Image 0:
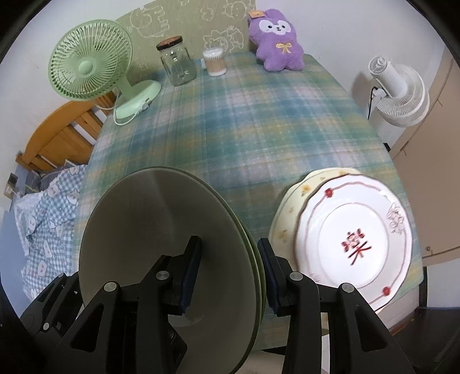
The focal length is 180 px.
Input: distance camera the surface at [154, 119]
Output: Looks like 36.8 centimetres.
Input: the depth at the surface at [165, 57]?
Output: Roughly 32.2 centimetres.
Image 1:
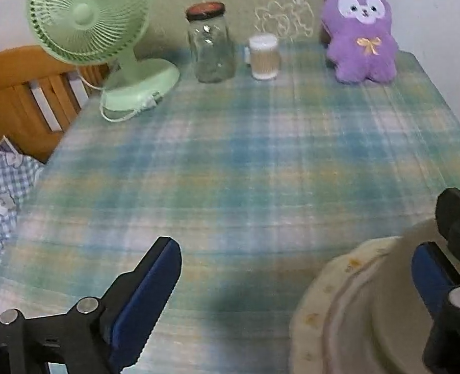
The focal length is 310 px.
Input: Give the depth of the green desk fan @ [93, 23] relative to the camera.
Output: Close to 38.7 centimetres.
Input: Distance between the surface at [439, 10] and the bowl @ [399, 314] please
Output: Approximately 66.8 centimetres.
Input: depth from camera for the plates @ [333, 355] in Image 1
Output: Approximately 20.8 centimetres.
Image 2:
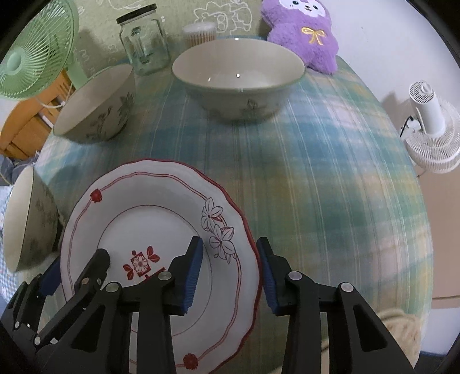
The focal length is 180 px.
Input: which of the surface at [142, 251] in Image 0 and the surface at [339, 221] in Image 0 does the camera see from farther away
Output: the surface at [339, 221] in Image 0
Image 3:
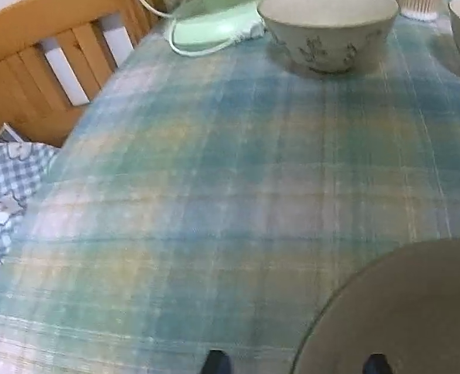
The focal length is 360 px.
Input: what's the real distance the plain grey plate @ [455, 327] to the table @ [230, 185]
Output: Close to 17.5 centimetres.
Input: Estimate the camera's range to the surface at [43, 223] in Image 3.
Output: Estimated at 27.9 centimetres.
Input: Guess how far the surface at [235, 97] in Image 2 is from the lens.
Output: I'd say 11.3 centimetres.
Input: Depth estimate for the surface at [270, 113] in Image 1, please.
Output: About 48.2 centimetres.
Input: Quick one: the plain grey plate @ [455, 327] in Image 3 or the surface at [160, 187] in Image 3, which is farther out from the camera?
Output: The surface at [160, 187] in Image 3, by depth.
